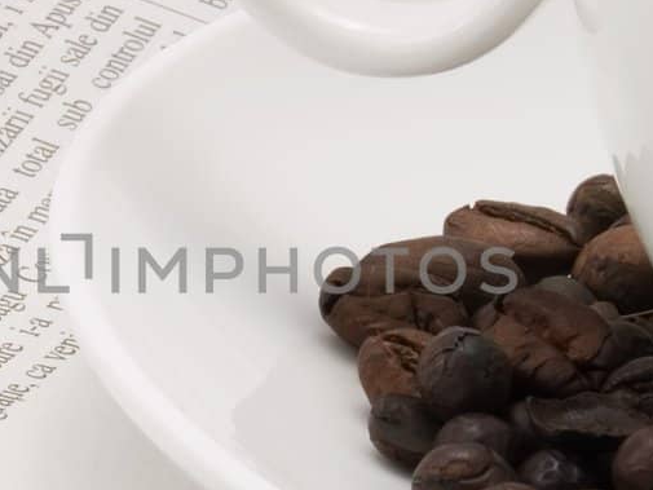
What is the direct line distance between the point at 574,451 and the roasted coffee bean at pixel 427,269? 0.9 in
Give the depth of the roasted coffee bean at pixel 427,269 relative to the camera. 11.1 in
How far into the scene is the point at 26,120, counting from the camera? 13.0 in
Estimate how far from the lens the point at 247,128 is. 11.8 in
